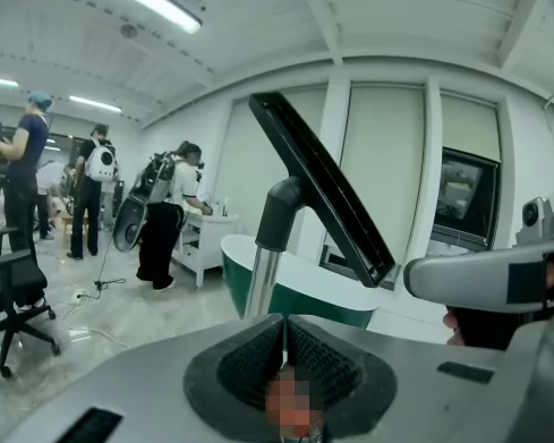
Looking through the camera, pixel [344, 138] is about 1.62 m away.
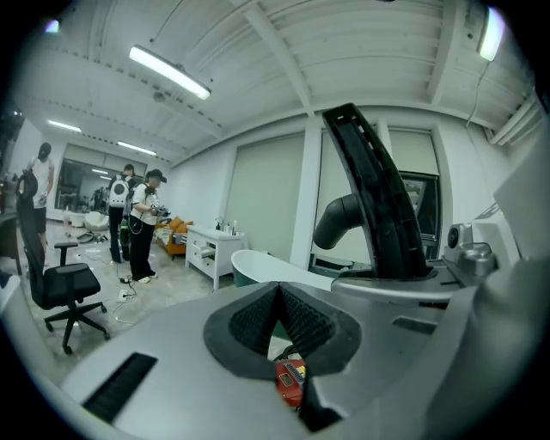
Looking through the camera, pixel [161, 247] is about 2.60 m away.
